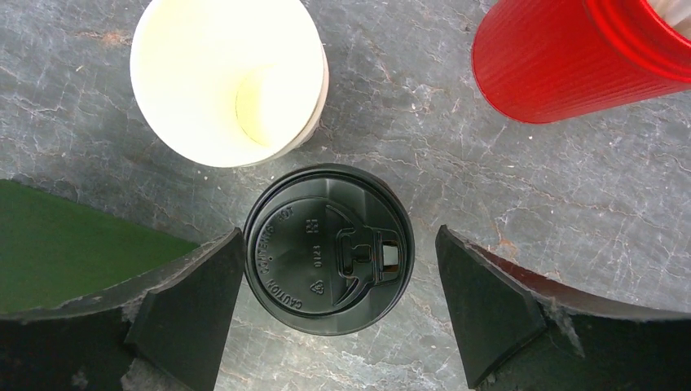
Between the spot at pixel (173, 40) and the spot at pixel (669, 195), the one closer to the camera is the spot at pixel (173, 40).
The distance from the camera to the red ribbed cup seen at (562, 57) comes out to 178 mm.
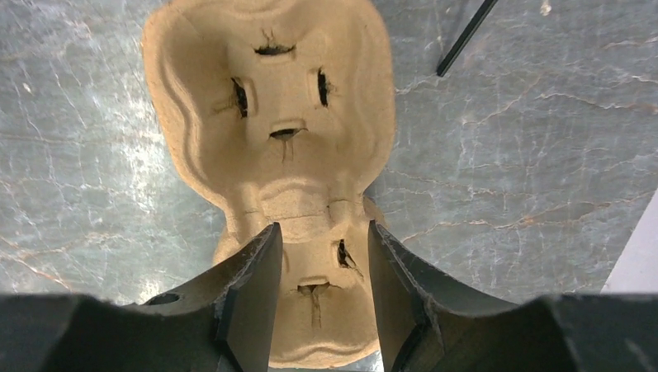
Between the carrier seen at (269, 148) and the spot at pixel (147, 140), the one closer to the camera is the carrier seen at (269, 148).
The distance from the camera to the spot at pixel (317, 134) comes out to 204 mm.
